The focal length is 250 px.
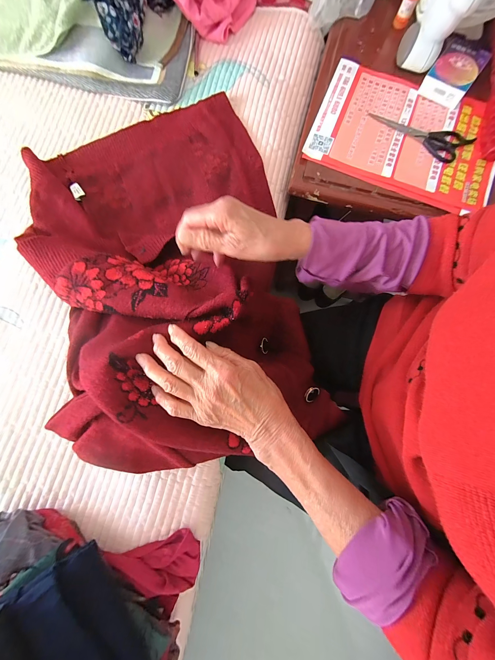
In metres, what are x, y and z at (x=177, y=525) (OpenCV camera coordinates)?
(-0.089, 0.247, 0.319)

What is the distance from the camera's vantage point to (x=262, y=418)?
0.784ft

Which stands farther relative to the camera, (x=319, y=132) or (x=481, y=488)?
(x=319, y=132)

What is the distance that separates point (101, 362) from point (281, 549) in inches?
35.56

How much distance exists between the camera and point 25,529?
0.939 feet

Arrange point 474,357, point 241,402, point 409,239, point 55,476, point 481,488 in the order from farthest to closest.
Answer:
point 55,476, point 409,239, point 241,402, point 474,357, point 481,488

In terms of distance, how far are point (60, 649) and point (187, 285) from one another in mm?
375

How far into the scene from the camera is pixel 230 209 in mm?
244

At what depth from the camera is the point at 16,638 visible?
0.728ft

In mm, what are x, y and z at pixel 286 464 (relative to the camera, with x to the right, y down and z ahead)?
(36, 126, 235)

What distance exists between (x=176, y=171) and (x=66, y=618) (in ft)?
1.82

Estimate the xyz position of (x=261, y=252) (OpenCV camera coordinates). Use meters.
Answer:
(0.014, -0.080, 0.258)

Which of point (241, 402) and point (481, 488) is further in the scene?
point (241, 402)

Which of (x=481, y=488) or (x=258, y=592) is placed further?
(x=258, y=592)

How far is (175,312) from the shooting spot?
0.28 meters

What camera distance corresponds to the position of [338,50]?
0.45m

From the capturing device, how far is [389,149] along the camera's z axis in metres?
0.40

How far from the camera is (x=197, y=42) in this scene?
0.45 meters

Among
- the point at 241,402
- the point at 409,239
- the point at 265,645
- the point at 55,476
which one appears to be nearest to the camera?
the point at 241,402

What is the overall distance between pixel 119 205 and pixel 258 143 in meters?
0.24

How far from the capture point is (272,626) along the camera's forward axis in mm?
717

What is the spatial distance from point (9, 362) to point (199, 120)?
0.47m

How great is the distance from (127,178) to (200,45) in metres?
0.30
